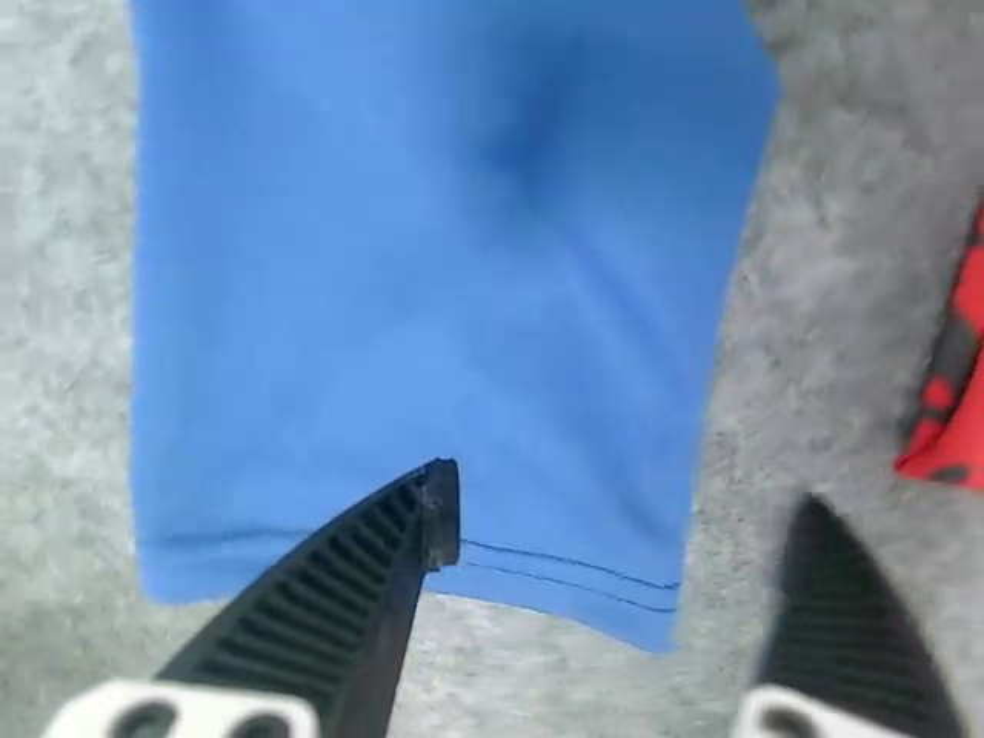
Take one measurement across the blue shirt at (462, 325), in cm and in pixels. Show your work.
True size: about 16.6 cm
Endpoints: (134, 325), (715, 325)
Size in pixels = 715 - 134 = 581 px
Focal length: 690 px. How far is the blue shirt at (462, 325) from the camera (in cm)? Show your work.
Depth = focal length * true size / size in pixels = 690 * 16.6 / 581 = 19.7 cm
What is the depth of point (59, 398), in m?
0.212
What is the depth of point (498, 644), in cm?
23.4
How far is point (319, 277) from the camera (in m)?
0.193
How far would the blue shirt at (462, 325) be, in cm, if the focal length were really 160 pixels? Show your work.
Depth = focal length * true size / size in pixels = 160 * 16.6 / 581 = 4.6 cm
